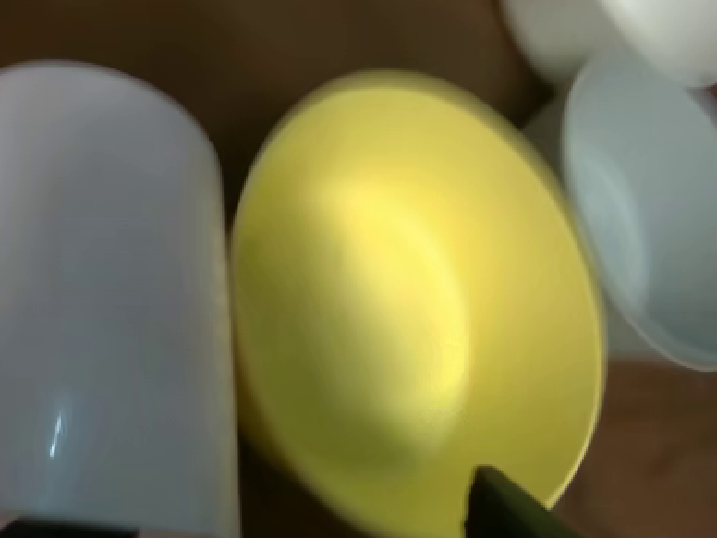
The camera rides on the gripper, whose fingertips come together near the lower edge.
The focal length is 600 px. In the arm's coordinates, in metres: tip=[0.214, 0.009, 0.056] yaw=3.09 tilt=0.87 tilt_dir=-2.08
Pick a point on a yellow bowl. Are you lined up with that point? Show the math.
Yellow bowl: pixel (418, 307)
Going straight down, the gripper lands at: (166, 505)
Error right in the picture ≈ 0.082 m
Error up in the picture ≈ 0.064 m
Picture right, in the arm's axes = (cos(yaw), sin(yaw)) = (cos(3.09), sin(3.09)) = (-0.999, 0.052)
Picture up, in the arm's axes = (-sin(yaw), cos(yaw)) = (-0.052, -0.999)
Move = error right · picture right + error up · picture up = 0.082 · (-0.999, 0.052) + 0.064 · (-0.052, -0.999) = (-0.085, -0.060) m
New position = tip + move = (0.214, 0.009) + (-0.085, -0.060) = (0.129, -0.051) m
Distance to move = √((-0.085)² + (-0.060)²) = 0.104 m
Lined up (within 0.02 m)? 0.104 ≥ 0.02, so no
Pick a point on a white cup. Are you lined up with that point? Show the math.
White cup: pixel (636, 139)
Going straight down, the gripper lands at: (166, 505)
Error right in the picture ≈ 0.184 m
Error up in the picture ≈ 0.148 m
Picture right, in the arm's axes = (cos(yaw), sin(yaw)) = (cos(3.09), sin(3.09)) = (-0.999, 0.052)
Picture up, in the arm's axes = (-sin(yaw), cos(yaw)) = (-0.052, -0.999)
Move = error right · picture right + error up · picture up = 0.184 · (-0.999, 0.052) + 0.148 · (-0.052, -0.999) = (-0.192, -0.138) m
New position = tip + move = (0.214, 0.009) + (-0.192, -0.138) = (0.022, -0.129) m
Distance to move = √((-0.192)² + (-0.138)²) = 0.236 m
Lined up (within 0.02 m)? 0.236 ≥ 0.02, so no
